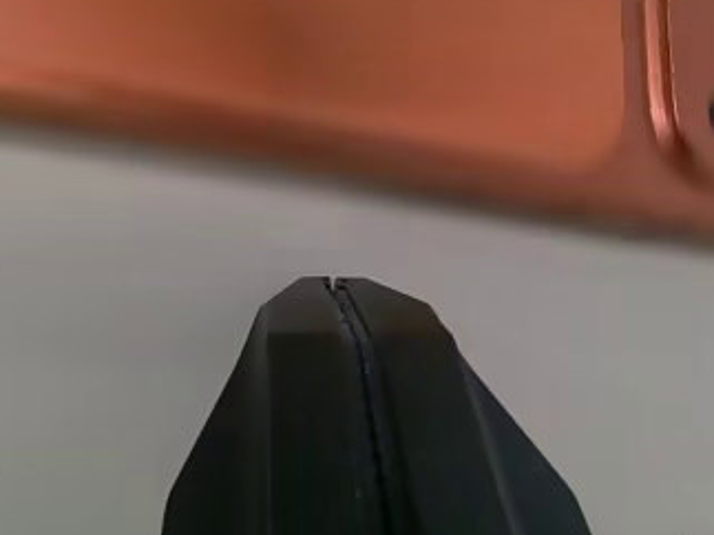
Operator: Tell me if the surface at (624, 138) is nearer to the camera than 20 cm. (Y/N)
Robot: Y
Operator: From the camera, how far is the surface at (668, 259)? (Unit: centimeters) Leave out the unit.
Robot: 13.7
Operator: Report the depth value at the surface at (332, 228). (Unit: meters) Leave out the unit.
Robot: 0.115
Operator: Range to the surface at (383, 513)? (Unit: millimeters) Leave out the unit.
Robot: 62
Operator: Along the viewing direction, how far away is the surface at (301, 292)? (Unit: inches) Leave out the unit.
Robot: 3.5
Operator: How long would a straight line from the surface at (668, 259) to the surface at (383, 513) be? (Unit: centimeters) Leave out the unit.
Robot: 9.0
